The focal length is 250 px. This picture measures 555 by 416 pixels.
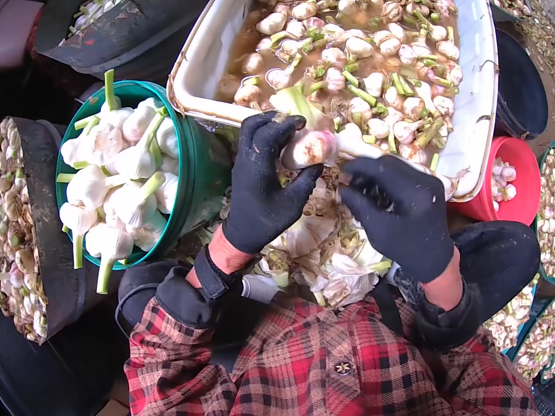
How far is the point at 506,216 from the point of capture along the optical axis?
1.596ft

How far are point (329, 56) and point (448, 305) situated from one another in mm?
425

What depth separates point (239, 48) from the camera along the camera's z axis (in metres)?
0.394

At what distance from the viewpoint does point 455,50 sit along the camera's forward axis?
1.102 feet

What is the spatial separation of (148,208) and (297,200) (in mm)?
207

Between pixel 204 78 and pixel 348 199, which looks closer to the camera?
pixel 348 199

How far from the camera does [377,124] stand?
37.4cm

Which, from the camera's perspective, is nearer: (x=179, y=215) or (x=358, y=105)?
(x=179, y=215)

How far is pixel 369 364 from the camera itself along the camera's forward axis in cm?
18.7

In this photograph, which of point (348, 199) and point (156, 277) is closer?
point (348, 199)

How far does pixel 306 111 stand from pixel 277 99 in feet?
0.105

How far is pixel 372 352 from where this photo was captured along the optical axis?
0.197 metres

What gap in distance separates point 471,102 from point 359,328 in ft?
1.369

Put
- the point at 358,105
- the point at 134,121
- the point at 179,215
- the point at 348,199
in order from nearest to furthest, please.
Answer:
the point at 348,199 → the point at 134,121 → the point at 179,215 → the point at 358,105

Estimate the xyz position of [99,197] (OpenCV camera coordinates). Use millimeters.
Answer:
(-259, -19, 287)

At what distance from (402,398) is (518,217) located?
26.78 inches

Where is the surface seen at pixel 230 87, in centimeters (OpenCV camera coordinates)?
(-8.5, -21.2, 39.0)

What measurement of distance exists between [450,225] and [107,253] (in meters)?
0.863

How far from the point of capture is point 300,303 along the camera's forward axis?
1.328 ft

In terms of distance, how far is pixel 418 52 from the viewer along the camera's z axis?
14.19 inches

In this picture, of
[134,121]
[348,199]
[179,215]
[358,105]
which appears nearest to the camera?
[348,199]

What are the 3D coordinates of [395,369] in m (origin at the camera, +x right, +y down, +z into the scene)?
(0.109, 0.152, 0.174)

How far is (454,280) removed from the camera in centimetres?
18.3
